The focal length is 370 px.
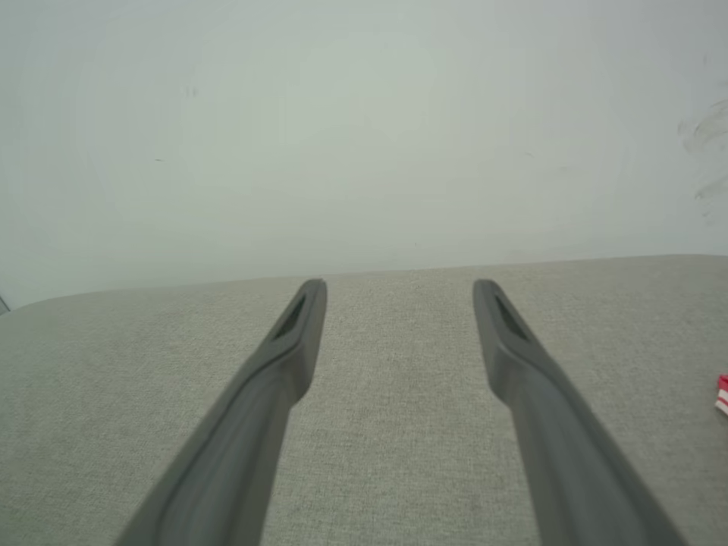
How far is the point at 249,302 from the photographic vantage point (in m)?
0.458

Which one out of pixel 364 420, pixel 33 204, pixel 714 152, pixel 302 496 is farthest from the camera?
pixel 33 204

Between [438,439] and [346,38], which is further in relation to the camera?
[346,38]

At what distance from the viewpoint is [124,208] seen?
2.326 feet

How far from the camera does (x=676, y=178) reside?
0.485 m

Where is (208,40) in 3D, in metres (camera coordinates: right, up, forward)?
(-0.221, 0.332, 0.536)

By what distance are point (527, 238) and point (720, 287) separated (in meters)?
0.275

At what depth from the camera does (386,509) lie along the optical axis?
0.206m

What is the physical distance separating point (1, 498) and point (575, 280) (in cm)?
51.5

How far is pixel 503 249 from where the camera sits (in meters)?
0.591

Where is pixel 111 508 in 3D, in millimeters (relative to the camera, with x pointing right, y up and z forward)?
(-161, -150, 243)

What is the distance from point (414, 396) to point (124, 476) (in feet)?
0.677

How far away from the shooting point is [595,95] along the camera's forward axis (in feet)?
1.516

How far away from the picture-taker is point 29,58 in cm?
60.9

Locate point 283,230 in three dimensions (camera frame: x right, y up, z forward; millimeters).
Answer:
(-139, 74, 657)

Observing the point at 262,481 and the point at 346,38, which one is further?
the point at 346,38

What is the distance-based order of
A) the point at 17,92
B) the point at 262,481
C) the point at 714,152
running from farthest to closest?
the point at 17,92
the point at 714,152
the point at 262,481

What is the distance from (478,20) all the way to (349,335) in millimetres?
426

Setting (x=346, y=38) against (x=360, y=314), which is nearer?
(x=360, y=314)

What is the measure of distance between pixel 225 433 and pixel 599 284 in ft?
1.298

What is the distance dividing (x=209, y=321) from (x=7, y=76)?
0.609 metres

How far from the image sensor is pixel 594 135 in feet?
1.589

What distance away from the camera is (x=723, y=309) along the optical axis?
29.3 centimetres
